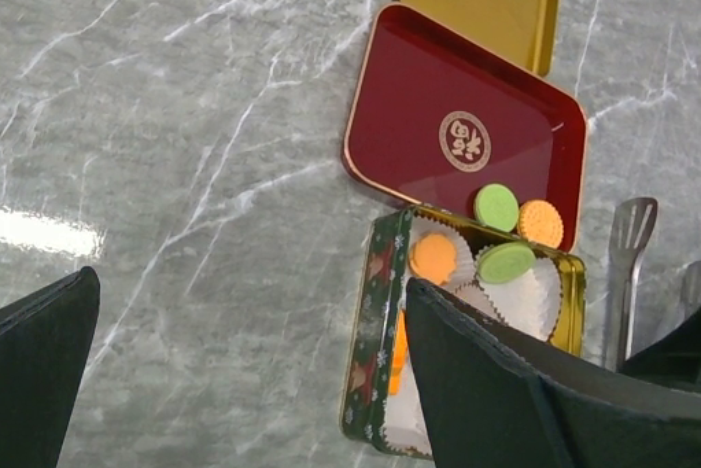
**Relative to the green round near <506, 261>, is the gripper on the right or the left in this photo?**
Left.

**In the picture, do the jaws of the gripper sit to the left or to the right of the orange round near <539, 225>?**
Left.

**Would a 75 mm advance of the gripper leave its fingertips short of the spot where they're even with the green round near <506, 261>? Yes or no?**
Yes.

